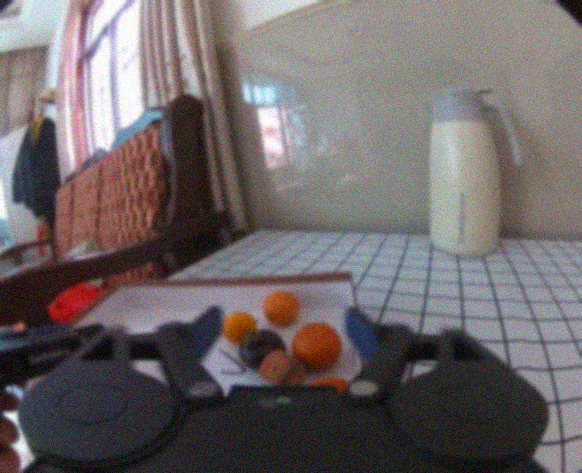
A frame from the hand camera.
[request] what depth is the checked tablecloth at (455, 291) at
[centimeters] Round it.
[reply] 29
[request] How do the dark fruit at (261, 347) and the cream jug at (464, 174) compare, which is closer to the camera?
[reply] dark fruit
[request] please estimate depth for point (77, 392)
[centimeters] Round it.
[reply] 4
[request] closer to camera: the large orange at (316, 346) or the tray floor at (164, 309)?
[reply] large orange
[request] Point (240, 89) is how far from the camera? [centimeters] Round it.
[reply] 64
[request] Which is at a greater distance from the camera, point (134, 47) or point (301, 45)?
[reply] point (134, 47)
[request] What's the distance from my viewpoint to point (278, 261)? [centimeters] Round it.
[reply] 48
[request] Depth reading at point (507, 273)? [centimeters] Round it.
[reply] 29
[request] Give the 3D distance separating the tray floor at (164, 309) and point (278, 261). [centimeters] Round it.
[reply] 22
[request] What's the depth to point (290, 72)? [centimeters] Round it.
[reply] 55
